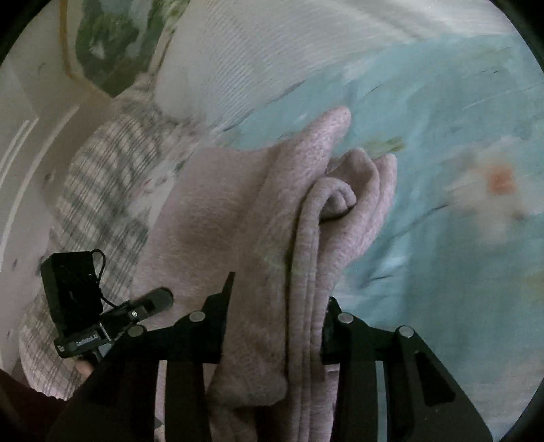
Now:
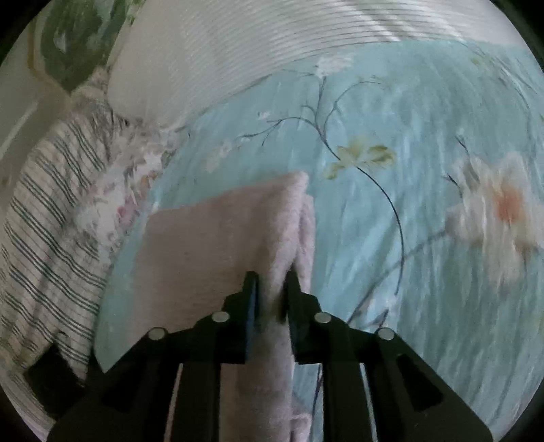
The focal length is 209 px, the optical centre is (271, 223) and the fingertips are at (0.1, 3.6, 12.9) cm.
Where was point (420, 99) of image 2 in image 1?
[428, 96]
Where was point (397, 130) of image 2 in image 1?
[408, 124]
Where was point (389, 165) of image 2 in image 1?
[400, 154]
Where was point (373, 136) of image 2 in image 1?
[388, 131]
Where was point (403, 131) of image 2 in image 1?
[413, 125]
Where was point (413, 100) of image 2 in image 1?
[422, 97]
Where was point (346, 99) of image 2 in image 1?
[367, 99]
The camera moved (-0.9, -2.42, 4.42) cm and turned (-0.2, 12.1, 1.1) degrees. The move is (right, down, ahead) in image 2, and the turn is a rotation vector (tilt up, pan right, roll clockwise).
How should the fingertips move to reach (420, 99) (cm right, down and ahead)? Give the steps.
In image 1: (428, 96)
Lens distortion: too large to triangulate
Depth by eye ~ 14.2 cm
Right of the camera ~ 15.0 cm
Down from the camera ~ -12.5 cm
Offset = (right, down, depth) - fingertips = (15.0, -12.5, 14.2) - (0.1, 3.6, 12.9) = (14.9, -16.1, 1.3) cm
Between the fingers? no
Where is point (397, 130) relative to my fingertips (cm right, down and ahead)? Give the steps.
In image 1: (408, 124)
Lens distortion: too large to triangulate
Depth by eye ~ 15.4 cm
Right of the camera ~ 11.7 cm
Down from the camera ~ -8.7 cm
Offset = (right, down, depth) - fingertips = (11.7, -8.7, 15.4) - (0.1, 3.6, 12.9) = (11.6, -12.3, 2.5) cm
Between the fingers? no
